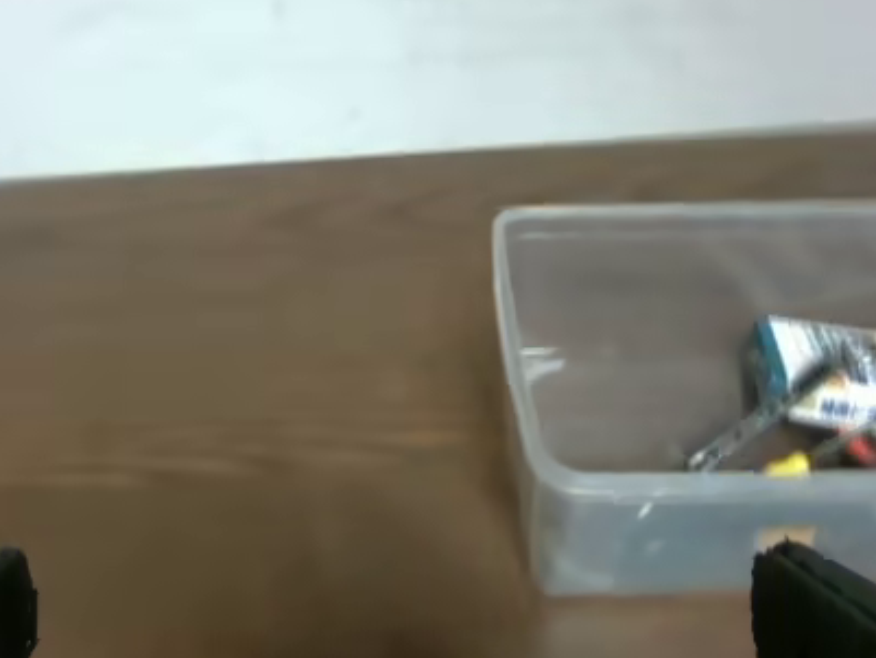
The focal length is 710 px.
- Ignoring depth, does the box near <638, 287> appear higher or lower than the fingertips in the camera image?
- higher
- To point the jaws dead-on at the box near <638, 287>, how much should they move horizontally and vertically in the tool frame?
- right: 5.4 in and down: 3.7 in
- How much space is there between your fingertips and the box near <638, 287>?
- 14.2 in
